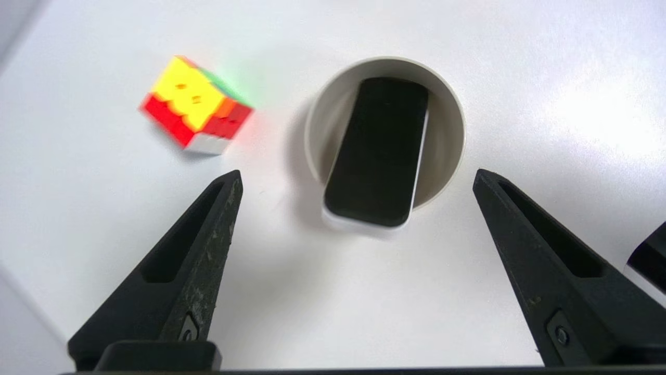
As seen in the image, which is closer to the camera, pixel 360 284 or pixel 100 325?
pixel 100 325

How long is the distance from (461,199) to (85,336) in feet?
0.887

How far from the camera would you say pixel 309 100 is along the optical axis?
30.8 cm

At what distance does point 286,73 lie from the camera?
1.025 ft

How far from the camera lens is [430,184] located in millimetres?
257

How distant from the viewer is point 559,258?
0.277 feet

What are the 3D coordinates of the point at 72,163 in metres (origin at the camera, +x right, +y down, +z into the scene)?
(-0.282, -0.024, 0.364)

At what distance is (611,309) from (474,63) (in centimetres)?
25.3

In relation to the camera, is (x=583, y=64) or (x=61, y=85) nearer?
(x=583, y=64)

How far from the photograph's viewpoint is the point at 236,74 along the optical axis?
32.3 cm

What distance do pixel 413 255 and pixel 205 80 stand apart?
0.227 m

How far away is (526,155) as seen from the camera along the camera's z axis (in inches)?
10.65

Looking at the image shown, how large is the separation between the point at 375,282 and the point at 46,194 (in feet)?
1.223

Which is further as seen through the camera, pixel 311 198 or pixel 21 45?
pixel 21 45

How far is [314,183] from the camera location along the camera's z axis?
0.308m

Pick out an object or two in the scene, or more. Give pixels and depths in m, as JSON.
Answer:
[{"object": "block", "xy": [376, 150], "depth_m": 0.231}, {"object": "bowl", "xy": [447, 130], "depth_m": 0.248}]

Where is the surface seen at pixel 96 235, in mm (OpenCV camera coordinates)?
(-252, 55, 359)

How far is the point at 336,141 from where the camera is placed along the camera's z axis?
0.942ft
